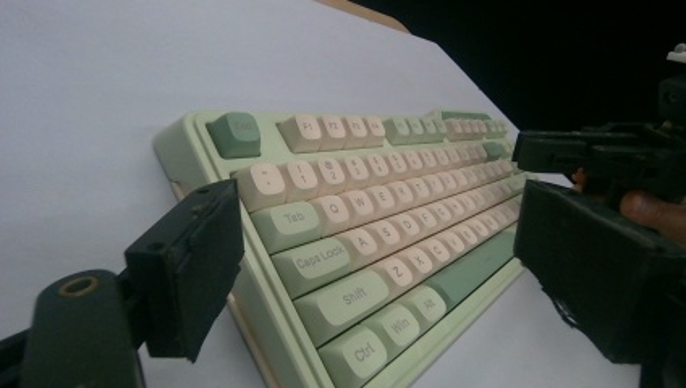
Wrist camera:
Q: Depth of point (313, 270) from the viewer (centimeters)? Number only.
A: 13.2
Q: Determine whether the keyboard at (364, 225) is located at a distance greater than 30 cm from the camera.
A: no
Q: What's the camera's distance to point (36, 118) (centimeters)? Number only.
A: 14.4
